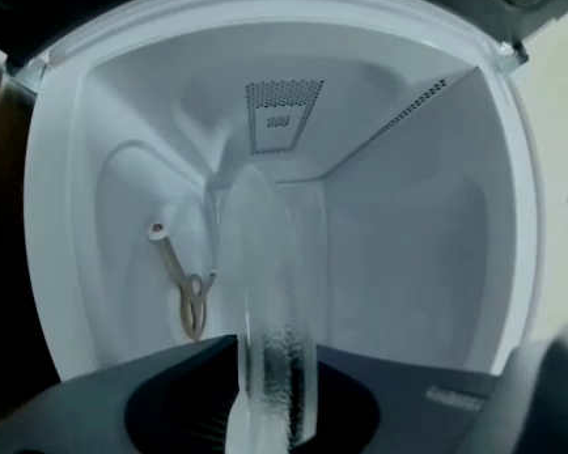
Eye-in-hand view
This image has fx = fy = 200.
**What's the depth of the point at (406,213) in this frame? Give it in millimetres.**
184mm

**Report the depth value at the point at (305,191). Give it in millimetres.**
359mm

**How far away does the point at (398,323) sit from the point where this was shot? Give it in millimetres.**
189mm

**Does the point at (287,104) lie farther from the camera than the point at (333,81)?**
yes

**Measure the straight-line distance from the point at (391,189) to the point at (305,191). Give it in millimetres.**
176mm

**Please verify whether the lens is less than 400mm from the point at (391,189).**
yes

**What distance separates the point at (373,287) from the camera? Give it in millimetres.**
238mm

